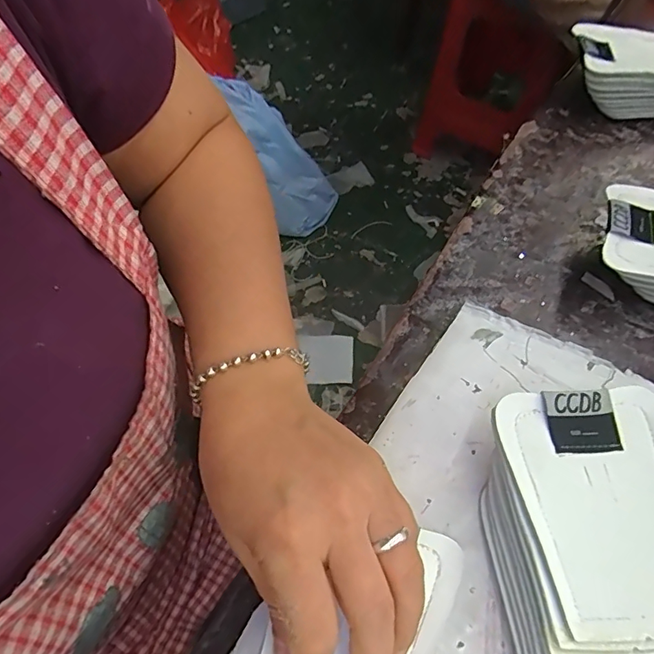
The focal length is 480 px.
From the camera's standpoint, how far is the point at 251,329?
0.851ft

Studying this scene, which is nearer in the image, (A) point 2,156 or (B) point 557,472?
(A) point 2,156

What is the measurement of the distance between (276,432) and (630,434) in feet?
0.56

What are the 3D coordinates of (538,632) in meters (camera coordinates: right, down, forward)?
(0.091, 0.132, 0.194)

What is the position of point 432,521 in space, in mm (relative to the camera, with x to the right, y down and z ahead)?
(55, 101, 242)

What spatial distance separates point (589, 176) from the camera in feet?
1.35

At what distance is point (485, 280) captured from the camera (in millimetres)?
353

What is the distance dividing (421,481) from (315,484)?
0.270ft

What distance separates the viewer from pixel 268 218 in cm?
31.4

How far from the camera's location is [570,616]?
187 millimetres

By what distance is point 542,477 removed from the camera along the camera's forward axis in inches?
8.51

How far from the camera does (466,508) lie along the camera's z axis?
9.54 inches

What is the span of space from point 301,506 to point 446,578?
0.09 metres

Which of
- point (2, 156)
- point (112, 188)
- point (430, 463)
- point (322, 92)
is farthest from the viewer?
point (322, 92)

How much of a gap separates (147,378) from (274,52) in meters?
1.97

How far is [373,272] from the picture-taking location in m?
1.29

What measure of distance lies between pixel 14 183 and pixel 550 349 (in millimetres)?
279

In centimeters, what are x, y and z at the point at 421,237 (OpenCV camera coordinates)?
(26.3, -24.4, 133.7)

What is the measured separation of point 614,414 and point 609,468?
0.03 meters

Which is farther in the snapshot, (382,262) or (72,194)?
(382,262)

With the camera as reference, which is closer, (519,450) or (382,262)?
(519,450)

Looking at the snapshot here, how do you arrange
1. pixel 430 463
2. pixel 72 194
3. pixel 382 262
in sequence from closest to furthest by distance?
pixel 72 194 → pixel 430 463 → pixel 382 262

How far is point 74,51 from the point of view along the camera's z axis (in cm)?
20.7
